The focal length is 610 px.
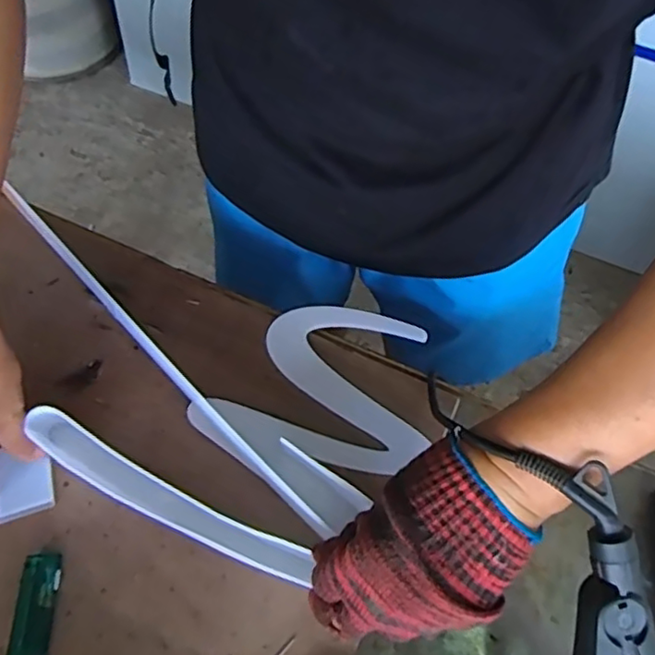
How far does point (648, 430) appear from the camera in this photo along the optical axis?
290 millimetres

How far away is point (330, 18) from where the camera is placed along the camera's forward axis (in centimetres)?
27.3

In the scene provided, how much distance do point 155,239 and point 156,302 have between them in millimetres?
1027

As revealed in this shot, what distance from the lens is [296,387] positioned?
48.8 cm

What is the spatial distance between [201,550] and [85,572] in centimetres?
7.8

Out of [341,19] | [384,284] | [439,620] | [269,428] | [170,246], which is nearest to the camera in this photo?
[341,19]

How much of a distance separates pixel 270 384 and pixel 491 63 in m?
0.294

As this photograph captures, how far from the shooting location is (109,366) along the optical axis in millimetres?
505

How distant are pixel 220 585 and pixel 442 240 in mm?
304

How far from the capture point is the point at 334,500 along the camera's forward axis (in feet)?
1.436

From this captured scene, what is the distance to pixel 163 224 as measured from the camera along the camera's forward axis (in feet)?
4.925

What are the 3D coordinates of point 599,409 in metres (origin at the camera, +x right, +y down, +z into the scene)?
(0.132, 0.040, 0.292)

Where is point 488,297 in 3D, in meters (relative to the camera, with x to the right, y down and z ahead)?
(0.153, -0.028, 0.573)

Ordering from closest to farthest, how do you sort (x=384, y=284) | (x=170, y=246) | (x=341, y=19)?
(x=341, y=19) < (x=384, y=284) < (x=170, y=246)

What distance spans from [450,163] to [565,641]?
0.339 meters

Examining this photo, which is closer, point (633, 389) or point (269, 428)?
point (633, 389)

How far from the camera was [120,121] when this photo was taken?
5.322ft

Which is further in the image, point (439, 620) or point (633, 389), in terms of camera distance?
point (439, 620)

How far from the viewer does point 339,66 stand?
30.0 centimetres

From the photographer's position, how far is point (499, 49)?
0.269 metres

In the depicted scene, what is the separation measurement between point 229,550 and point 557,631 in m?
0.232

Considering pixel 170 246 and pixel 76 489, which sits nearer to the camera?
pixel 76 489

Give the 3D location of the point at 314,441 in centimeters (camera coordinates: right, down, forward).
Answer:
(-0.9, 8.5, 47.0)
